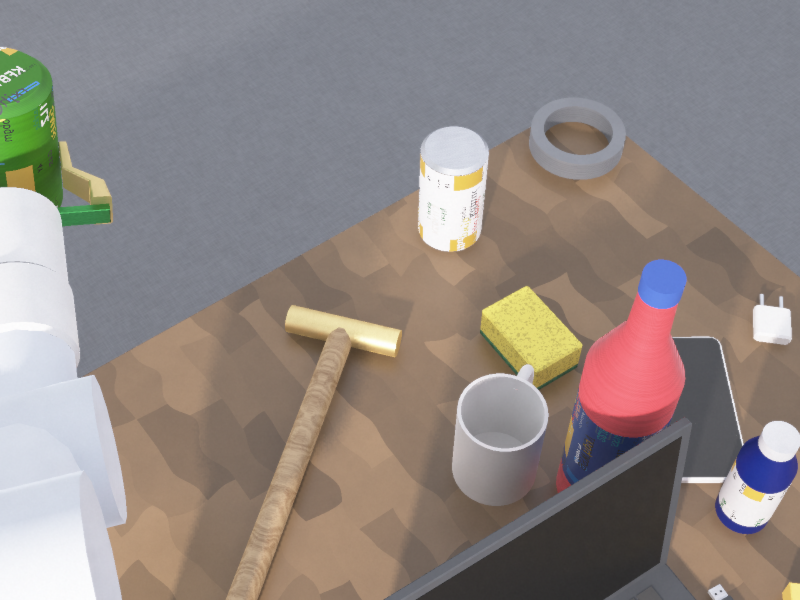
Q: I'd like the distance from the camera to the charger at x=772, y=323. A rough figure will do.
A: 1.10 metres
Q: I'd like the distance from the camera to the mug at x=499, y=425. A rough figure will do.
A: 1.03 metres
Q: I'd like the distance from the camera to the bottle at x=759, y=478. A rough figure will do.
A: 0.91 metres
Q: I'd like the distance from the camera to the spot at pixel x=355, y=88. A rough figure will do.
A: 2.30 metres
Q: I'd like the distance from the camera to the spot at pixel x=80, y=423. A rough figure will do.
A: 0.57 metres
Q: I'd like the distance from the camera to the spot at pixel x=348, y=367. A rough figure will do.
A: 1.09 metres
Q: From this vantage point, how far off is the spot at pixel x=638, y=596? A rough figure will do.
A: 0.94 metres
